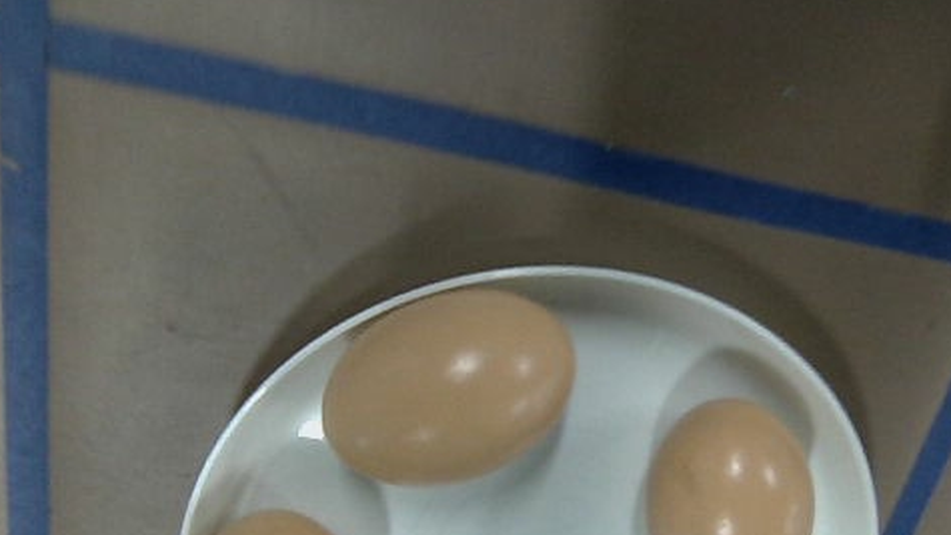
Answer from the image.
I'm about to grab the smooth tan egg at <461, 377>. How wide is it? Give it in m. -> About 0.054 m across.
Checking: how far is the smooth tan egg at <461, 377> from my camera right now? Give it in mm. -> Roughly 198 mm from the viewpoint.
